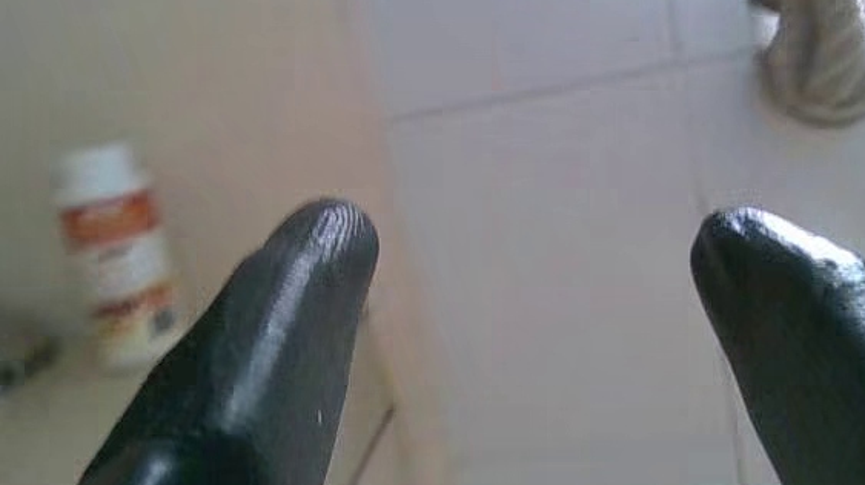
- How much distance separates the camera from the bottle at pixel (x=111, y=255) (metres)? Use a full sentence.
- From the viewpoint of this photo, the bottle at pixel (x=111, y=255) is 0.40 m away.
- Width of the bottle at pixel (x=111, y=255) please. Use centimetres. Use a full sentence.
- A grasp on the bottle at pixel (x=111, y=255) requires a jaw opening of about 6 cm.
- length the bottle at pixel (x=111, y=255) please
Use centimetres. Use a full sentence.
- The longest measurement of the bottle at pixel (x=111, y=255) is around 15 cm.
